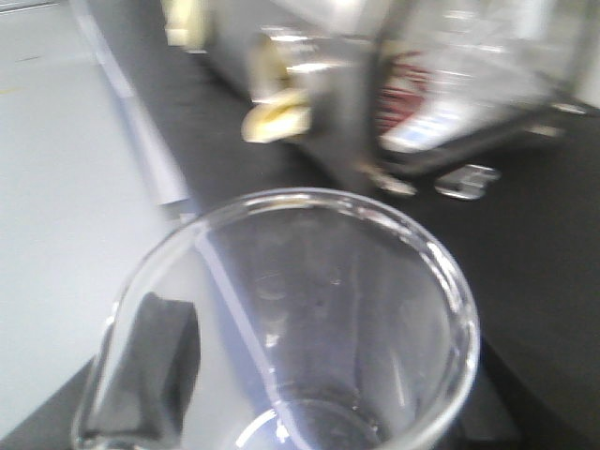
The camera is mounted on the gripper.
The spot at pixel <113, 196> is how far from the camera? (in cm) Approximately 183 cm.
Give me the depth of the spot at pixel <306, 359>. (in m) Approximately 0.13 m.
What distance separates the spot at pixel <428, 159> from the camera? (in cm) Approximately 63 cm.
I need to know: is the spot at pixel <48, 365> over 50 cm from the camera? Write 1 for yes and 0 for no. 1
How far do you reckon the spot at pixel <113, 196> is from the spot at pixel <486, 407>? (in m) Approximately 1.91 m.
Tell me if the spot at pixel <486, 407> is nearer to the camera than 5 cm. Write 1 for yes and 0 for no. 0
